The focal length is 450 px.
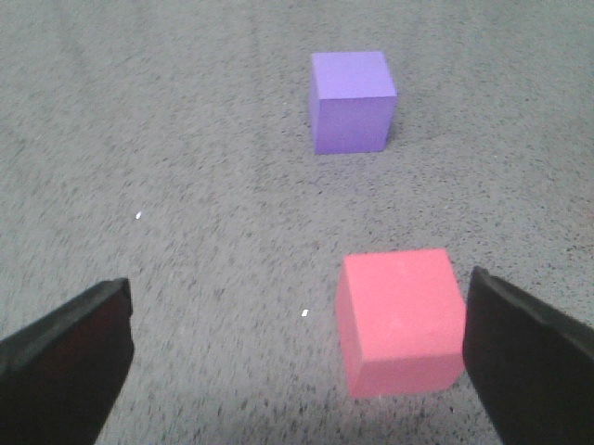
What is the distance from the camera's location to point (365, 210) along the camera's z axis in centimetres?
35.7

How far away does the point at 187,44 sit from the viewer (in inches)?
19.68

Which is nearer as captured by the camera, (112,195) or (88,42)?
(112,195)

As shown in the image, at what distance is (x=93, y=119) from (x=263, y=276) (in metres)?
0.232

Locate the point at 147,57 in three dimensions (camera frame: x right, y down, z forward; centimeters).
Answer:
(-15.9, -15.3, 48.4)

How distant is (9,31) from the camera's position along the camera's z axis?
1.679ft

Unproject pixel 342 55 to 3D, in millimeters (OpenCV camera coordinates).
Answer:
(37, -124, 386)

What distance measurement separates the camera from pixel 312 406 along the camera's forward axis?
0.874 ft

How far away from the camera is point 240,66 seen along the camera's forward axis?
0.476 meters

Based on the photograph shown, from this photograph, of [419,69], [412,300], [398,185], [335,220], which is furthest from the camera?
[419,69]

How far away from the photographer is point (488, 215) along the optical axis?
356mm

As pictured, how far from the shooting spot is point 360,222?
350mm

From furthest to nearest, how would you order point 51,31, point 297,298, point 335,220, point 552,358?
1. point 51,31
2. point 335,220
3. point 297,298
4. point 552,358

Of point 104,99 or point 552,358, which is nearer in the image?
point 552,358

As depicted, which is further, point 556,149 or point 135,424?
point 556,149

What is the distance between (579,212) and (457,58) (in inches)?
8.43

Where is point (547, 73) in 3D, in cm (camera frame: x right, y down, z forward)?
(25.7, -13.2, 47.4)

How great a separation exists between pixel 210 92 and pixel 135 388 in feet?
0.926

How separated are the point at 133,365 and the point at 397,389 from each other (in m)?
0.159

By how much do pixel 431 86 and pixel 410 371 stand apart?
309mm

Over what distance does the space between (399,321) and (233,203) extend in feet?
0.569

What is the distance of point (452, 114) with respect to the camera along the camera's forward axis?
43.2 cm

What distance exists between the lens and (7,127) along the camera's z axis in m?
0.413
